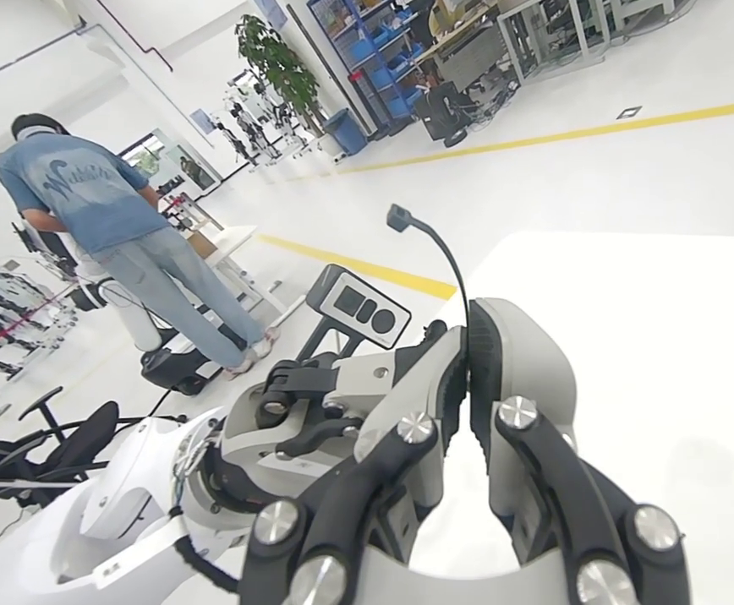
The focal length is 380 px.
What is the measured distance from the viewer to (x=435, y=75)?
397.6 cm

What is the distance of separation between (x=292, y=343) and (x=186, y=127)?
17.711 feet

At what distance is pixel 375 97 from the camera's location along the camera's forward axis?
5213 mm

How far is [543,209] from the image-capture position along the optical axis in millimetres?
1981

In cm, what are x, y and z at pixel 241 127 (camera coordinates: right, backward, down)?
(-178.4, -672.2, -269.3)

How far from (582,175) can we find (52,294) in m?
6.178

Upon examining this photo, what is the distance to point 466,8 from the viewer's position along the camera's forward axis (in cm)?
380.6

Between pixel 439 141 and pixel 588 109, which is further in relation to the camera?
pixel 439 141

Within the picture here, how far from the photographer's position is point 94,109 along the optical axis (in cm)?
657.8

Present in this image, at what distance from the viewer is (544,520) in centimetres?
6.7

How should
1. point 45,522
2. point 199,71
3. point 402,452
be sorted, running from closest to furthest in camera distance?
point 402,452 → point 45,522 → point 199,71

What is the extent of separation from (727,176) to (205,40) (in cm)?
708.7

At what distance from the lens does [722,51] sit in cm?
192.3

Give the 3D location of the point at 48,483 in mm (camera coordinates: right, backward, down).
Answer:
(-1402, -2148, 854)

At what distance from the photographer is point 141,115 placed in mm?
6749

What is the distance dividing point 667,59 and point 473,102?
1.815 m

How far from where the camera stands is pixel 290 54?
17.362 feet

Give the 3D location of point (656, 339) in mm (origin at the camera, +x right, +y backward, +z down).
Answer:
(344, -376, 43)

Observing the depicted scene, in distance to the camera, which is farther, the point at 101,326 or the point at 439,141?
the point at 101,326

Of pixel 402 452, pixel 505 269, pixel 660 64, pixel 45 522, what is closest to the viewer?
pixel 402 452

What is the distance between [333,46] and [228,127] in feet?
8.160

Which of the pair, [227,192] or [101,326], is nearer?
[101,326]

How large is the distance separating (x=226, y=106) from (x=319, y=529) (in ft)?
24.760
